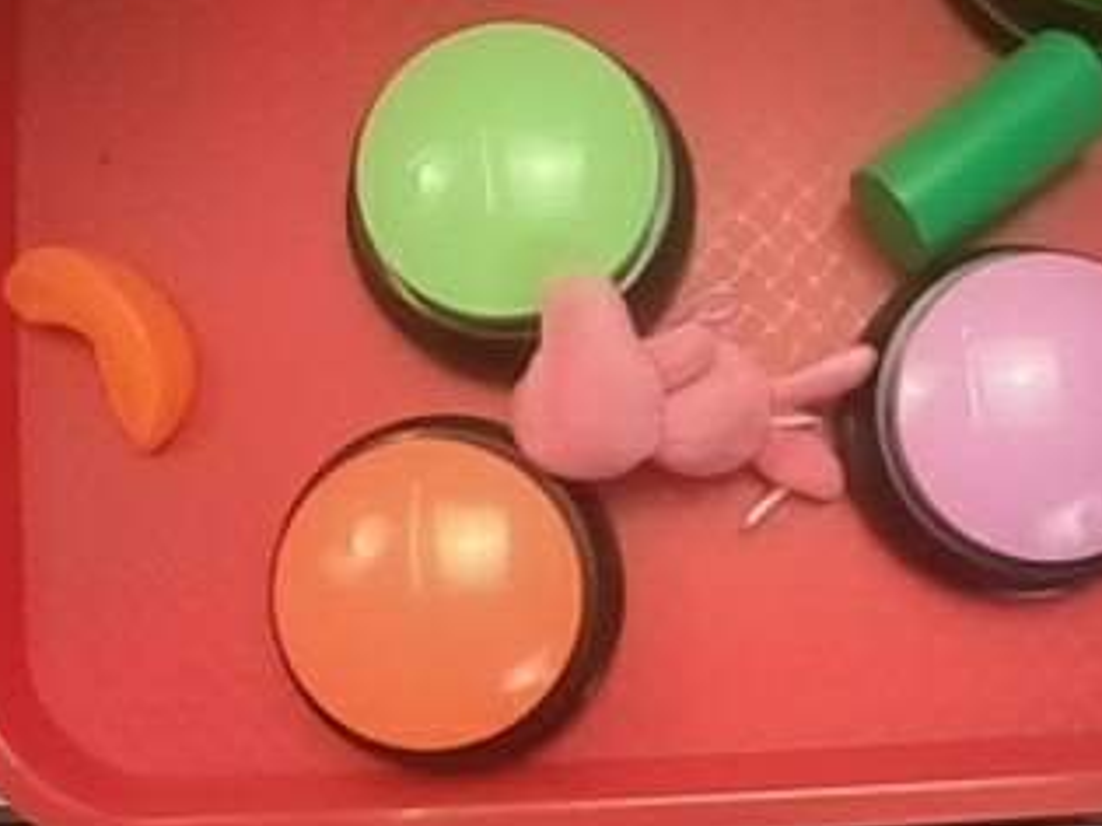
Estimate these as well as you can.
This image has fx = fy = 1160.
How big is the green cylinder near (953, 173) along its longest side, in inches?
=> 2.6 inches.
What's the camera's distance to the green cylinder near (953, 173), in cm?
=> 26.6 centimeters.
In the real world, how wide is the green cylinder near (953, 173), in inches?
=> 1.1 inches.
